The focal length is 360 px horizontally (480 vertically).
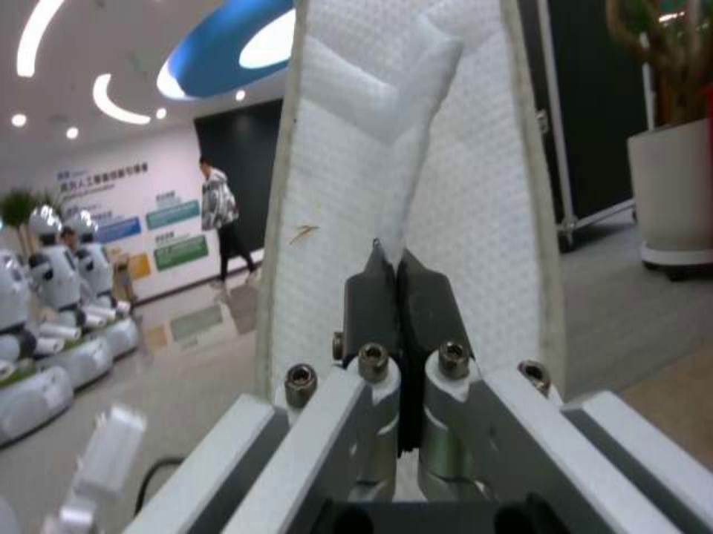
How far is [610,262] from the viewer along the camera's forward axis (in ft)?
5.796

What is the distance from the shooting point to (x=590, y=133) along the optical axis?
217.7cm

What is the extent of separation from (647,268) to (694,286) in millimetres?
279

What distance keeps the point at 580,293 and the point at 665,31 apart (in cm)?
88.2

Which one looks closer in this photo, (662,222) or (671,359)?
(671,359)

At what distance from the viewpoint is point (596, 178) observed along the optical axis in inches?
86.82

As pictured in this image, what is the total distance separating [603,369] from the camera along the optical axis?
1058 mm

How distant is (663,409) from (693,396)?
0.080 metres

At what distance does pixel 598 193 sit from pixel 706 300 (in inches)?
45.11

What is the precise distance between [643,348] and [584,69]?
1.604m

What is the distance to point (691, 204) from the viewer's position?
1.381m

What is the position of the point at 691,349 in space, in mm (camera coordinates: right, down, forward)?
(945, 179, 1001)

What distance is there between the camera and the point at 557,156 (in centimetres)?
211.5

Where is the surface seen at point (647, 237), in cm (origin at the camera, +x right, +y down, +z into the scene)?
(125.9, -9.1, 153.9)

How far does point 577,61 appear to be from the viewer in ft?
6.991

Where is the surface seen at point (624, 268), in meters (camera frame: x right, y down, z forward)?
(1.251, 0.009, 1.657)

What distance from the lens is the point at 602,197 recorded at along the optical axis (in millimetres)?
2229

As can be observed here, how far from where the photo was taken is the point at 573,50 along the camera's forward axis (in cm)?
212.1

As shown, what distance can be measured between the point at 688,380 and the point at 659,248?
0.792 meters
